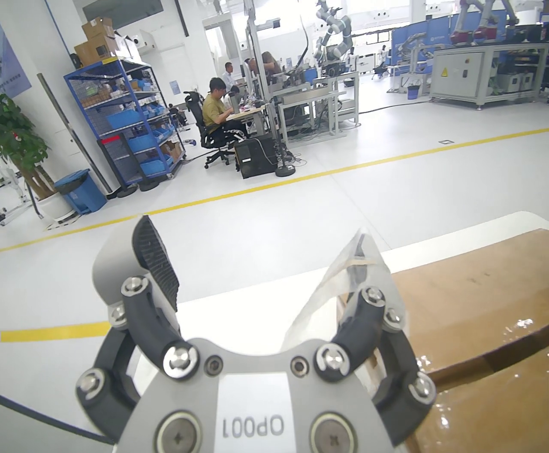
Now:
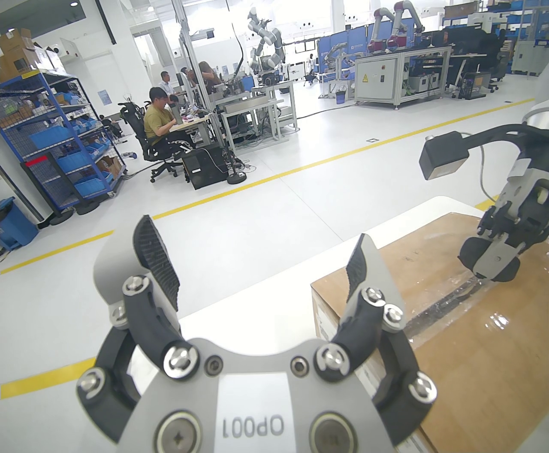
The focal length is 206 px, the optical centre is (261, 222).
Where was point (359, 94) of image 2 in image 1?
[435, 89]
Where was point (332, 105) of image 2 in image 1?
[402, 101]
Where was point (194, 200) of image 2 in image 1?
[240, 188]
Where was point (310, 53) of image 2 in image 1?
[383, 44]
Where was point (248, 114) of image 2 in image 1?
[306, 106]
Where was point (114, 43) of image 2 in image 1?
[187, 35]
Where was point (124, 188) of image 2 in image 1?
[181, 171]
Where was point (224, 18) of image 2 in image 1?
[293, 8]
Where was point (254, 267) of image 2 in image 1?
[289, 263]
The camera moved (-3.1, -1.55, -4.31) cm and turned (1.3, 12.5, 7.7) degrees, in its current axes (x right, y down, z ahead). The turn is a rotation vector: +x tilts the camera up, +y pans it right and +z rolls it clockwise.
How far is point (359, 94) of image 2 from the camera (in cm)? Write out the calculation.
Same point in image 1: (435, 89)
Lens distortion: too large to triangulate
Depth by eye ~ 416.7 cm
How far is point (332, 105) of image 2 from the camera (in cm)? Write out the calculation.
Same point in image 1: (402, 101)
Lens distortion: too large to triangulate
Depth by eye ~ 479.5 cm
